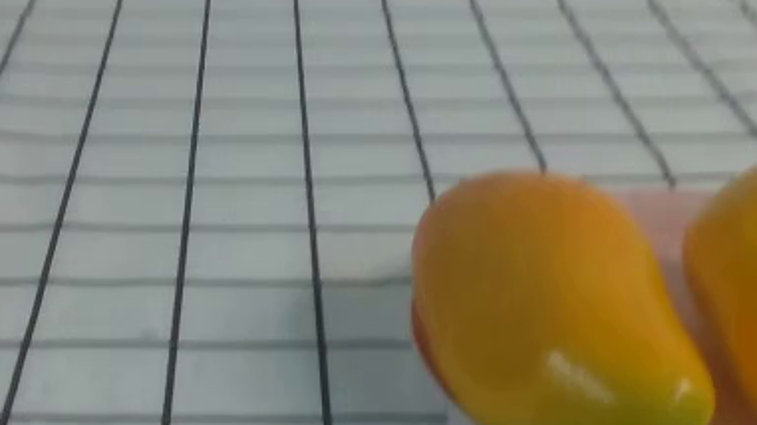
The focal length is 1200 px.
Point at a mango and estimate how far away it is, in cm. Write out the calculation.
Location: (553, 332)
Edges: (439, 375), (660, 275)
Span in pixels = √((660 - 439)² + (375 - 275)²) = 243 px
Real span ≈ 6.4 cm
Depth = focal length × real span / span in pixels = 1200 × 6.4 / 243 = 31.6 cm
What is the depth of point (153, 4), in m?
0.674
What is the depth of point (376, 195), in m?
0.484
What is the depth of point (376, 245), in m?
0.451
